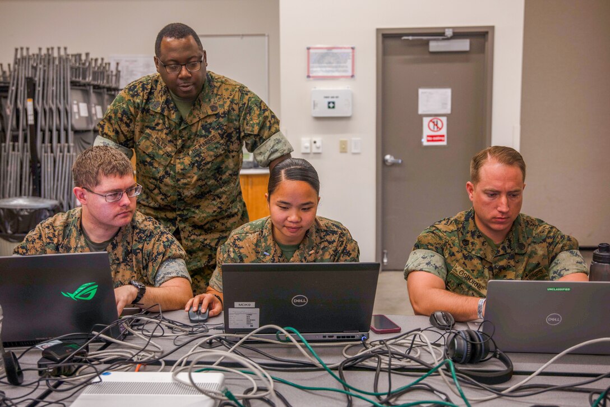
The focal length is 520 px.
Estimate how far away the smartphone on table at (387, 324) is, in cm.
140.1
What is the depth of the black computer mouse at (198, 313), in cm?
145.8
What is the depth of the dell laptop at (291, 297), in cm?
119.8
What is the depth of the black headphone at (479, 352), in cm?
116.2
